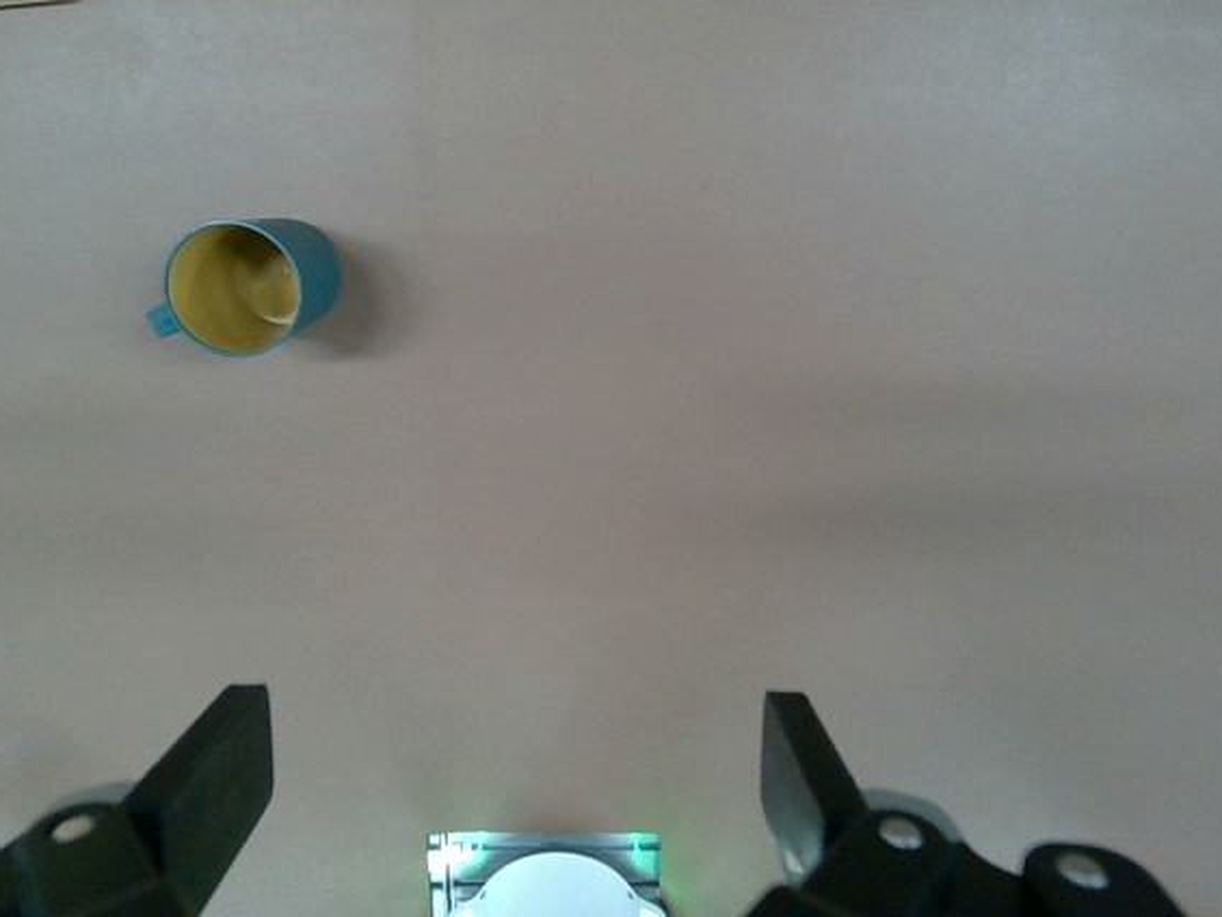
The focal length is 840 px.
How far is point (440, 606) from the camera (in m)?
0.65
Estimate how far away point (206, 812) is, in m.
0.12
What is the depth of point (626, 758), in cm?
68.5
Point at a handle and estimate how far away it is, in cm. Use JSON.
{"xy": [165, 323], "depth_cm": 51.5}
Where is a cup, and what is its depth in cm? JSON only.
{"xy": [251, 280], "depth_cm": 58.4}
